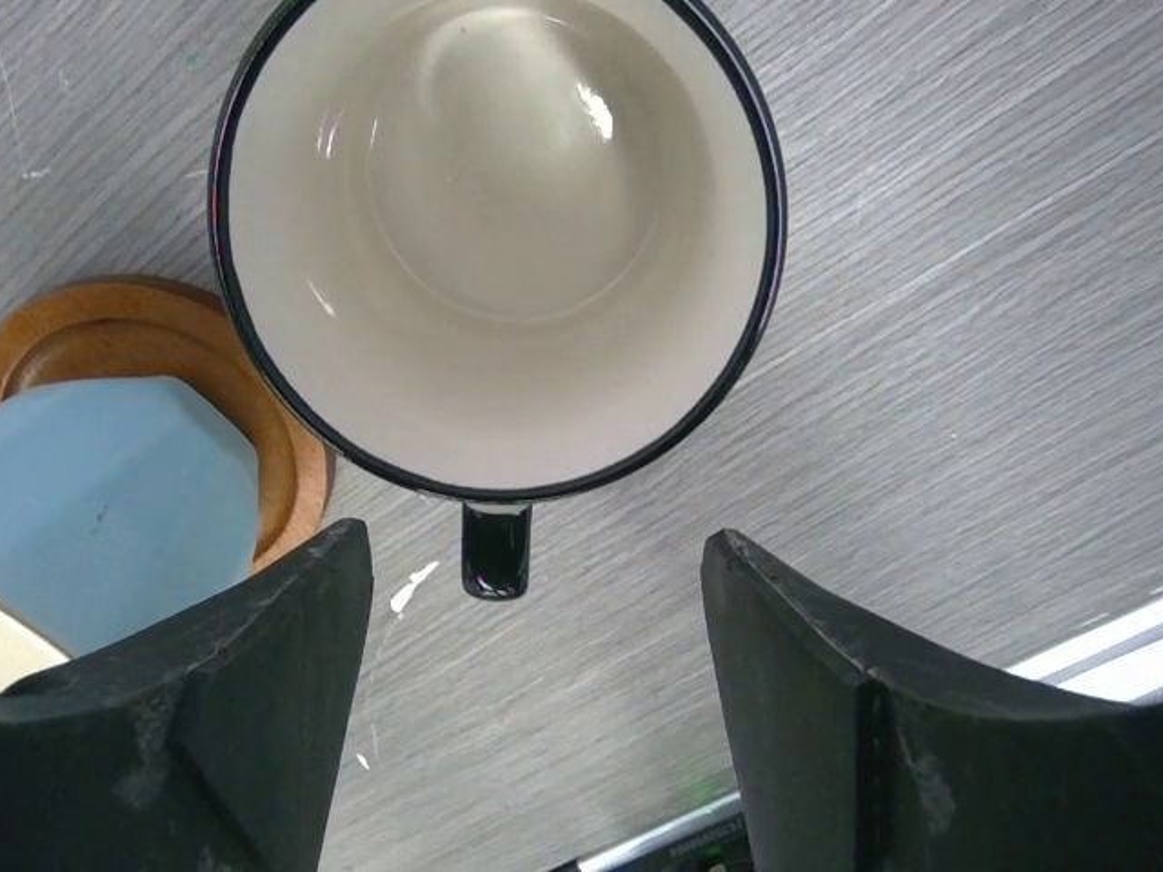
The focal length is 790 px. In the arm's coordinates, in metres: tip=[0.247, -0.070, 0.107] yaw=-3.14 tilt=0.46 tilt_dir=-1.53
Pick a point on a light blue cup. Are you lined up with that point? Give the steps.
Light blue cup: at (75, 504)
Spot straight below the gripper: (535, 525)
Offset right in the picture ≈ -0.093 m
Offset up in the picture ≈ 0.002 m
Picture right, in the arm's axes = (cos(yaw), sin(yaw)) = (cos(-3.14), sin(-3.14)) = (-1.000, -0.002)
Picture up, in the arm's axes = (-sin(yaw), cos(yaw)) = (0.002, -1.000)
Move = offset right · picture right + offset up · picture up = -0.093 · (-1.000, -0.002) + 0.002 · (0.002, -1.000) = (0.093, -0.002) m
New position = tip + move = (0.247, -0.070) + (0.093, -0.002) = (0.340, -0.072) m
Length of the move = √(0.093² + (-0.002)²) = 0.093 m
Lined up (within 0.02 m)? 0.093 ≥ 0.02, so no
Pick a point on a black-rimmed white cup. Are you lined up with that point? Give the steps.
Black-rimmed white cup: at (498, 171)
Spot straight below the gripper: (535, 525)
Offset right in the picture ≈ -0.012 m
Offset up in the picture ≈ 0.060 m
Picture right, in the arm's axes = (cos(yaw), sin(yaw)) = (cos(-3.14), sin(-3.14)) = (-1.000, -0.002)
Picture up, in the arm's axes = (-sin(yaw), cos(yaw)) = (0.002, -1.000)
Move = offset right · picture right + offset up · picture up = -0.012 · (-1.000, -0.002) + 0.060 · (0.002, -1.000) = (0.012, -0.060) m
New position = tip + move = (0.247, -0.070) + (0.012, -0.060) = (0.259, -0.130) m
Length of the move = √(0.012² + (-0.060)²) = 0.061 m
Lined up (within 0.02 m)? 0.061 ≥ 0.02, so no
